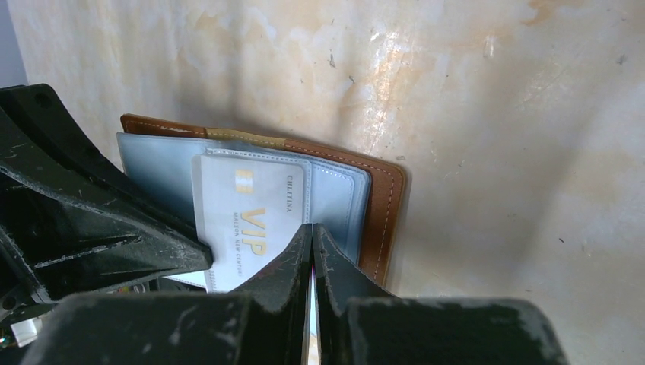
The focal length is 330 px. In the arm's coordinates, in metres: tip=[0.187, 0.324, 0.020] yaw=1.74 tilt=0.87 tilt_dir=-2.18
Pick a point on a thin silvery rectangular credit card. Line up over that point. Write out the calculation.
Thin silvery rectangular credit card: pixel (247, 190)
Where the gripper would land: (327, 223)
Error right in the picture ≈ -0.032 m
Error up in the picture ≈ 0.015 m
Picture right, in the arm's axes = (cos(yaw), sin(yaw)) = (cos(1.74), sin(1.74)) = (-0.168, 0.986)
Picture up, in the arm's axes = (-sin(yaw), cos(yaw)) = (-0.986, -0.168)
Move = error right × picture right + error up × picture up = -0.032 × (-0.168, 0.986) + 0.015 × (-0.986, -0.168) = (-0.009, -0.034) m
Target = tip + move = (0.187, 0.324) + (-0.009, -0.034) = (0.178, 0.290) m
Length of the move = √((-0.009)² + (-0.034)²) = 0.035 m
Lined up before moving (within 0.02 m)? 0.035 ≥ 0.02, so no
